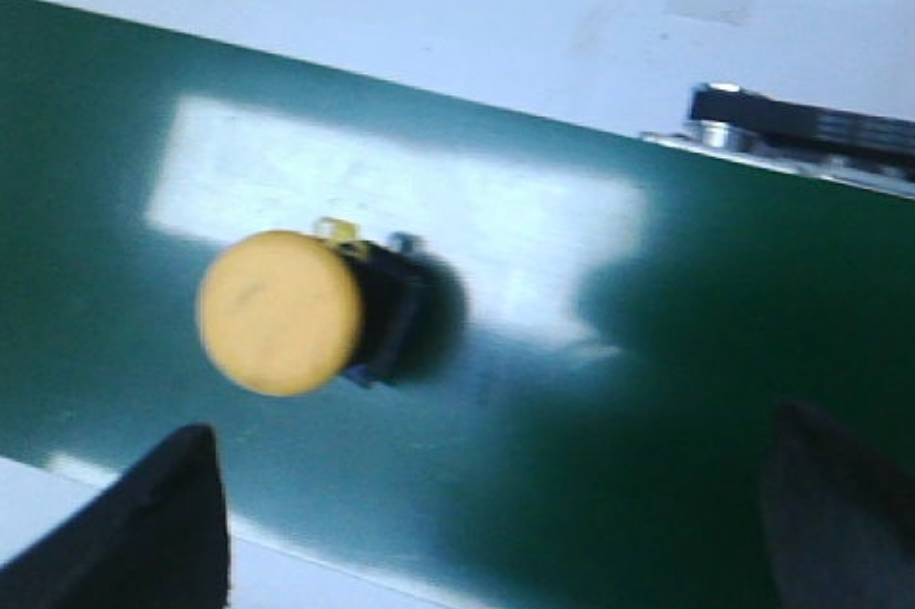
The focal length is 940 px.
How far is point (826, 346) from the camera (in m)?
0.26
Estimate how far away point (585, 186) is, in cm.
27.4
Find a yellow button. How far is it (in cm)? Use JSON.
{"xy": [281, 312], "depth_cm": 17.9}
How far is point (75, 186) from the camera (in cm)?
29.8
